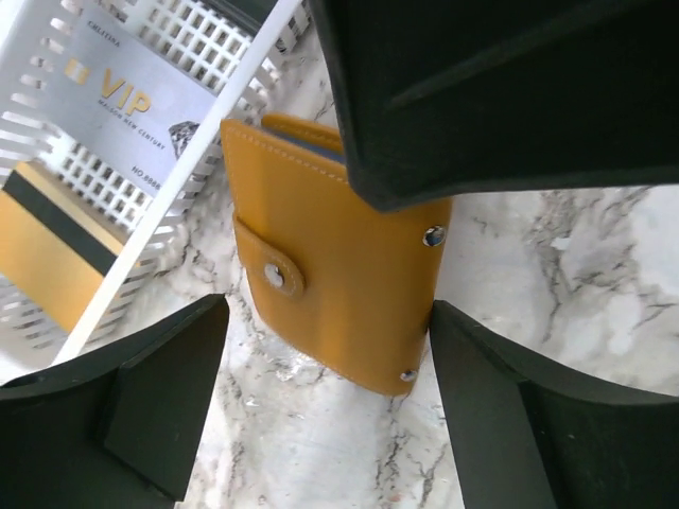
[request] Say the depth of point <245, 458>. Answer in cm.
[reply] 21.3 cm.
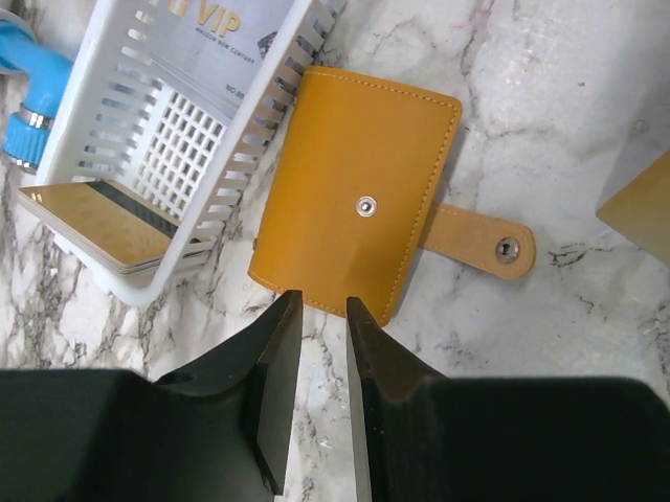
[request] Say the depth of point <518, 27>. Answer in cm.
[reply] 16.5 cm.
